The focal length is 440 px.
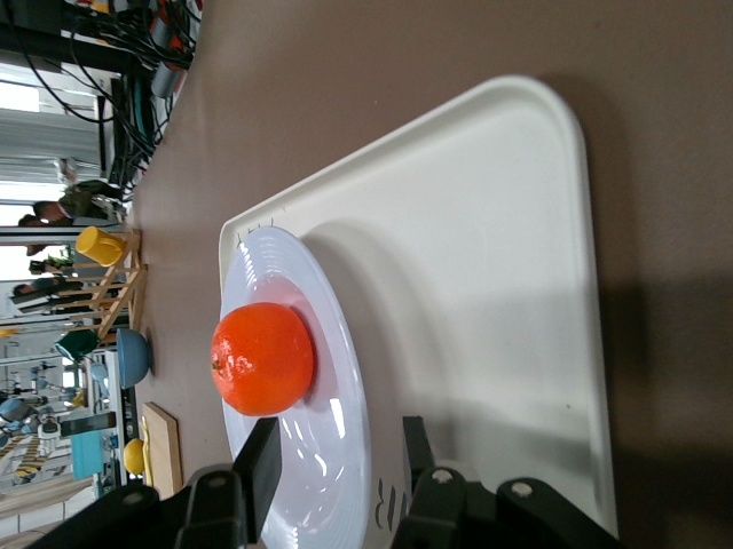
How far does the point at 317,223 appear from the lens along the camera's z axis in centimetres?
29.3

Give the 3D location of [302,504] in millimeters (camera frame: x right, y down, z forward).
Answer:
(-46, 158, 304)

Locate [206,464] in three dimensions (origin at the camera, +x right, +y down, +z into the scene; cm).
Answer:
(-22.1, 25.7, 59.8)

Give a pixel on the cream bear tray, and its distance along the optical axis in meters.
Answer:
(481, 229), 0.179 meters

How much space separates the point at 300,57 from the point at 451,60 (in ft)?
0.515

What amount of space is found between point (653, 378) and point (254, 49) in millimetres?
385

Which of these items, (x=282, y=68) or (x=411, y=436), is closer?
(x=411, y=436)

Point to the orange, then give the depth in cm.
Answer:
(263,357), 26.8 cm

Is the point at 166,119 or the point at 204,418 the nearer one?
the point at 204,418

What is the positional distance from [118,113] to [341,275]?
0.788m

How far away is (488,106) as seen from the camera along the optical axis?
0.555ft

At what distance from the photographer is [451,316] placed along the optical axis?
196 mm

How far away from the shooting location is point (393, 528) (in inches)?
9.52

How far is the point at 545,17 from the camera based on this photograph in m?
0.155

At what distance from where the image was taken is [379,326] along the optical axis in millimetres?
242

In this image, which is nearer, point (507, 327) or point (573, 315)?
point (573, 315)

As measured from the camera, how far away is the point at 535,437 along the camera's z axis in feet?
0.536

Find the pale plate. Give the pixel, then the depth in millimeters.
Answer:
(340, 378), 225 millimeters

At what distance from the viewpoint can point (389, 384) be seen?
0.237 metres
